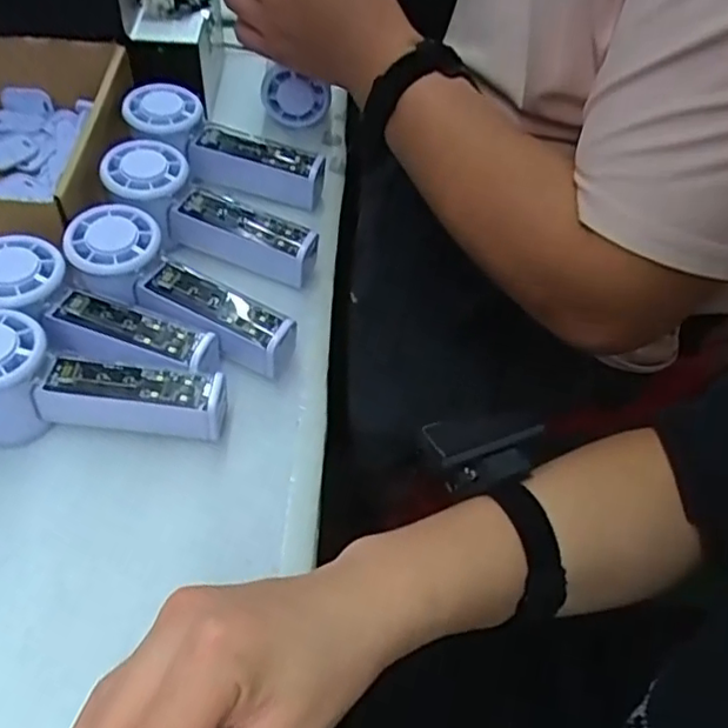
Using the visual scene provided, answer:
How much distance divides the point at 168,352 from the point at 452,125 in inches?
8.78

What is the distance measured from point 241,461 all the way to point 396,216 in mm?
373

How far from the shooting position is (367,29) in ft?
1.562

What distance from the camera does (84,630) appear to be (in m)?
0.344

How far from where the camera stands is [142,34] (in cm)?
55.6

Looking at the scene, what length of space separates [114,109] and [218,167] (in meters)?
0.084

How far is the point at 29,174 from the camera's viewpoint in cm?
54.9

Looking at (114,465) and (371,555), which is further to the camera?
(114,465)

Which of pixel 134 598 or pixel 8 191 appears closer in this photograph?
pixel 134 598

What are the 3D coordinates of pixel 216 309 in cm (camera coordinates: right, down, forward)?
(-9.1, -3.3, 43.1)

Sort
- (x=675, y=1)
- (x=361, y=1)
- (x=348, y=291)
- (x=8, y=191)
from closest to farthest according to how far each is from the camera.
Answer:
(x=675, y=1) < (x=361, y=1) < (x=8, y=191) < (x=348, y=291)

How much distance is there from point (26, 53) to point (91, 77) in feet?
0.175

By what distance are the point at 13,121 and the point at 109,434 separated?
33.9 cm

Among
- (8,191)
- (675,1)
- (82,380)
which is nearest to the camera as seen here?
(675,1)

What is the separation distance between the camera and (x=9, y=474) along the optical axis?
39.0cm

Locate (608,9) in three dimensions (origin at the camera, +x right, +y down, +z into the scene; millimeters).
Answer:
(154, -223, 443)

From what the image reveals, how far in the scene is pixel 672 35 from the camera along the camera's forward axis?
336mm

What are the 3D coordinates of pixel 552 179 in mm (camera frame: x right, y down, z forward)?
(115, -113, 431)

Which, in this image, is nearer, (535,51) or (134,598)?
(134,598)

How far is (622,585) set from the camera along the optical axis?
376mm

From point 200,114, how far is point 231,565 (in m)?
0.344

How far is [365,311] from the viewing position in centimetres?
62.6

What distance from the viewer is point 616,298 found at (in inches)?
16.21
